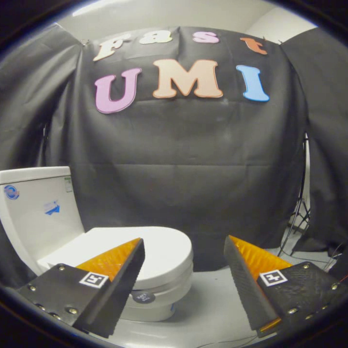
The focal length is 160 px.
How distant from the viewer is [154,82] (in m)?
0.720

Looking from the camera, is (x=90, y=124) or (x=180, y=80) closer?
(x=180, y=80)

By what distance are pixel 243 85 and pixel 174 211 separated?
88.0cm

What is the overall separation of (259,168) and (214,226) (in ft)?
1.304

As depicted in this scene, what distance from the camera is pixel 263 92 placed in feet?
2.220

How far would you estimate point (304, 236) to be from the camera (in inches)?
27.06

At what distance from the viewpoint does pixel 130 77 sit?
0.729m

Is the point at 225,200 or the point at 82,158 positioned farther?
the point at 82,158

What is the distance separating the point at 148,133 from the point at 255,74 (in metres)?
0.752

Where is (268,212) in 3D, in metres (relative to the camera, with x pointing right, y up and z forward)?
(0.514, -0.241, 0.728)

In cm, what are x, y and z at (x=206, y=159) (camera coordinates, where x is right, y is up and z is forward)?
(15.2, 8.1, 74.0)

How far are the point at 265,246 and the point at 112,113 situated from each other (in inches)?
51.17

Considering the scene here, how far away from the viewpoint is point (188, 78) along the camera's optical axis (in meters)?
0.703

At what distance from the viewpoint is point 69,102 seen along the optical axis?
29.33 inches

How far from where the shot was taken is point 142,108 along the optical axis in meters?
0.759

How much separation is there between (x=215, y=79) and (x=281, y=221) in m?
1.013

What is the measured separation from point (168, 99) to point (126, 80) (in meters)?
0.309

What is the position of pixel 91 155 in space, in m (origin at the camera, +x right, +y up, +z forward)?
(-0.467, 0.123, 0.807)

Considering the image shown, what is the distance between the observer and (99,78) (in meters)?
0.754

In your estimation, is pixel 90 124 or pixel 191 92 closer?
pixel 191 92

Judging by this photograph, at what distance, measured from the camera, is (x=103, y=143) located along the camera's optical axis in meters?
0.793
